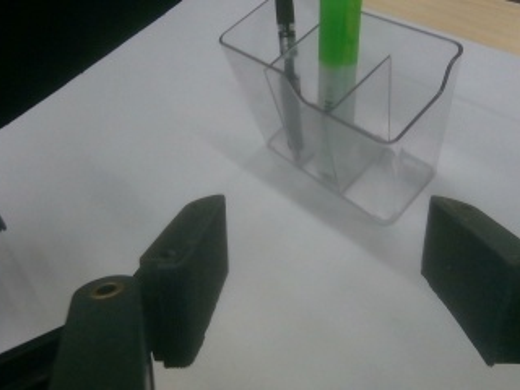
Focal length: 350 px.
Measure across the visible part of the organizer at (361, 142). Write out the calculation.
Real size ~ 13.5 cm
Opposite edges: (234, 72), (441, 139)
Size in pixels = sqrt((441 - 234)**2 + (139 - 72)**2) = 218 px
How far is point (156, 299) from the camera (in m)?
0.067
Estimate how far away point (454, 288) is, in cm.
8.6
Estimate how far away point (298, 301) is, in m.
0.224
